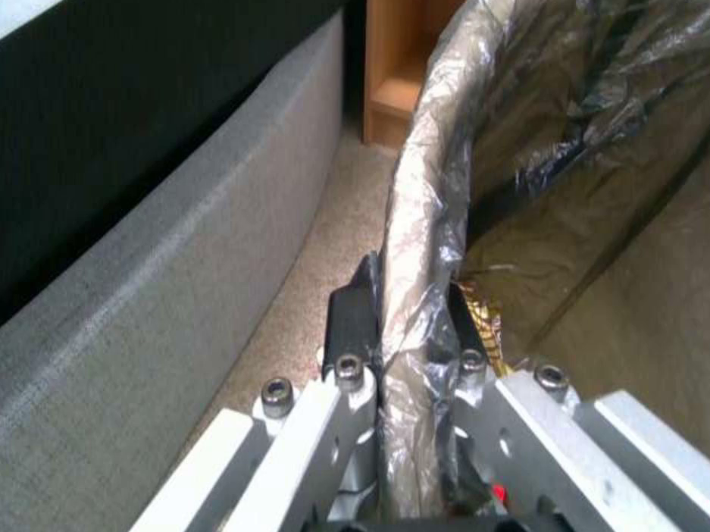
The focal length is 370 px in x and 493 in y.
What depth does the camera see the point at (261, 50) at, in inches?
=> Somewhere near 15.2 inches.
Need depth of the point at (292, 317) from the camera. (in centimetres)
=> I'd say 49.1 centimetres.
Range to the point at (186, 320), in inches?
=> Estimated at 13.2 inches.
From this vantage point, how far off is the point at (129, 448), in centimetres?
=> Looks like 30.9 centimetres.
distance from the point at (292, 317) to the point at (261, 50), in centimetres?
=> Somewhere around 24.3 centimetres.
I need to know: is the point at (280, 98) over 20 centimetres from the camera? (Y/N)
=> Y.
